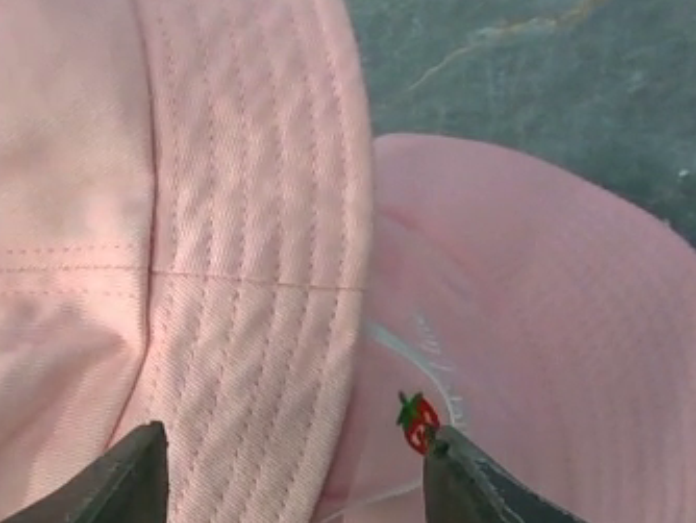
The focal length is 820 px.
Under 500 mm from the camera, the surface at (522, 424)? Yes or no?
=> yes
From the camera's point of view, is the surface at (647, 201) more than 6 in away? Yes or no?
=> yes
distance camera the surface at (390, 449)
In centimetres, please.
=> It's about 18.2 cm away.
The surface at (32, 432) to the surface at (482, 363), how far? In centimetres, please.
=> Just about 11.5 cm.
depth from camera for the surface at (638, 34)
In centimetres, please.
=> The camera is 42.7 cm from the surface at (638, 34).
